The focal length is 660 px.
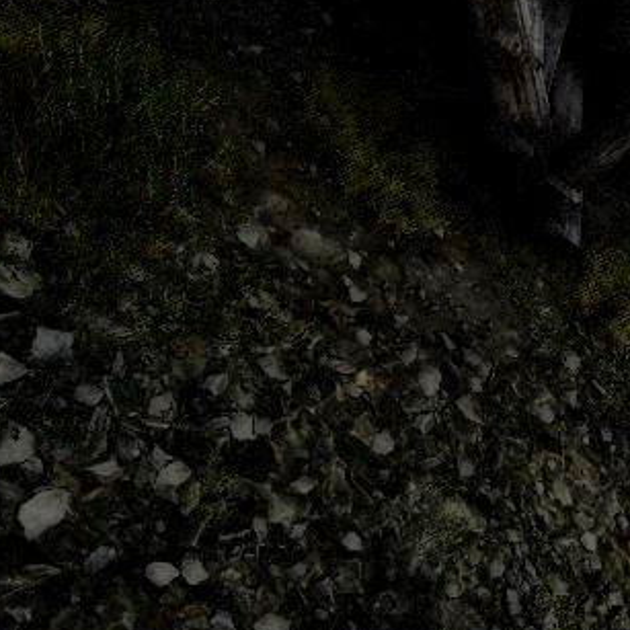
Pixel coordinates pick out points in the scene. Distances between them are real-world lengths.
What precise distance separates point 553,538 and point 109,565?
2.60 metres

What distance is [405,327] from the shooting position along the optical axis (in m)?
4.18

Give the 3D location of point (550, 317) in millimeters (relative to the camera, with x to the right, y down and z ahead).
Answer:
(1883, 19, 4959)

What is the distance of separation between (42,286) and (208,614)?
1631mm

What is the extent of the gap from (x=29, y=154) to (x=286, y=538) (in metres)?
2.10

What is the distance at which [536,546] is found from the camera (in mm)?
3839

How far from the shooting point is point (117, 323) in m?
3.32

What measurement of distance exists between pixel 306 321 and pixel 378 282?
659 millimetres

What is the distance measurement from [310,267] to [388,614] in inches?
78.4

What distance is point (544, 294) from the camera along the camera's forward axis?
16.6ft

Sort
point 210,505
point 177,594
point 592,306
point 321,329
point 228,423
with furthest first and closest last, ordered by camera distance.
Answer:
point 592,306, point 321,329, point 228,423, point 210,505, point 177,594

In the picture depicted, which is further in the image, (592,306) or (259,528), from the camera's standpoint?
(592,306)

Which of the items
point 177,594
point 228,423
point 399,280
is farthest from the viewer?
point 399,280

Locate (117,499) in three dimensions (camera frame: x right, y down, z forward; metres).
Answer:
(-0.80, 0.79, 2.95)

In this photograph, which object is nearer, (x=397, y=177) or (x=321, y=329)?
(x=321, y=329)

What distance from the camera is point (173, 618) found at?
2821 millimetres

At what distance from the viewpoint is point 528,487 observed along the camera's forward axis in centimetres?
403

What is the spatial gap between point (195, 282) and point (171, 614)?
1.56 meters

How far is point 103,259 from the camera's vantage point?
339 centimetres

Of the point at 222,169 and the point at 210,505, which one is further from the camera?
the point at 222,169

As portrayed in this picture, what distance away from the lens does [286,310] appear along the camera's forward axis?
3.76m

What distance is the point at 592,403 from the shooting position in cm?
469

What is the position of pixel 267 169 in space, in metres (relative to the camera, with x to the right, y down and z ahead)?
(-0.26, -0.90, 4.25)
